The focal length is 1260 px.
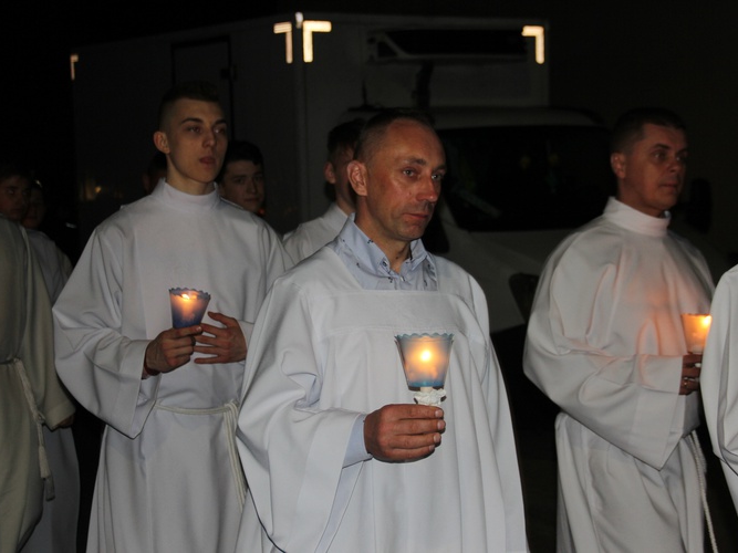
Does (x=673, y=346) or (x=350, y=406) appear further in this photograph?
(x=673, y=346)

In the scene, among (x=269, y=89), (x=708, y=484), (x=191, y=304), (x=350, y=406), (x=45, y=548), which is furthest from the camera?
(x=269, y=89)

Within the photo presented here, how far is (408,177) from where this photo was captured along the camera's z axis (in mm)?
4032

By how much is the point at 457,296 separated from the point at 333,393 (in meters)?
0.56

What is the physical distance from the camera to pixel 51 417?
656 centimetres

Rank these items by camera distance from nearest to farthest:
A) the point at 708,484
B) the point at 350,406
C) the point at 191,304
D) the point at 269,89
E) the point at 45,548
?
1. the point at 350,406
2. the point at 191,304
3. the point at 45,548
4. the point at 708,484
5. the point at 269,89

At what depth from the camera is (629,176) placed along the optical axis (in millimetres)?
5932

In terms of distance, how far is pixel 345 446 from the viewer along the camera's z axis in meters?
3.68

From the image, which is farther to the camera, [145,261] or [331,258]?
[145,261]

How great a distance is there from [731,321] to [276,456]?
150 cm

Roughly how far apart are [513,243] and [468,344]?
6.55 metres

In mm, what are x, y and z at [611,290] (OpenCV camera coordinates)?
(1101, 63, 5737)

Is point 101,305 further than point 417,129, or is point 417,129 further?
point 101,305

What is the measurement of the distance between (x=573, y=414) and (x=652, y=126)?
1397 millimetres

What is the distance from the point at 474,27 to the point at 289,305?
857cm

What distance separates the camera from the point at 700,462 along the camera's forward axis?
557 cm

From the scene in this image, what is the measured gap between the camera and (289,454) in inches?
148

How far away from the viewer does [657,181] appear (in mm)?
5855

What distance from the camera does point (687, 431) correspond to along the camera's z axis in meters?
5.44

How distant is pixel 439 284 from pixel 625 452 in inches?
72.5

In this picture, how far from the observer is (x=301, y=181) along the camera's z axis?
11178mm

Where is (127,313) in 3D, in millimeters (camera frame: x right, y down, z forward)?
(-1063, 163, 5560)

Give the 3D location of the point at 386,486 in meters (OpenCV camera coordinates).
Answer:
(0.05, 0.64, 3.88)
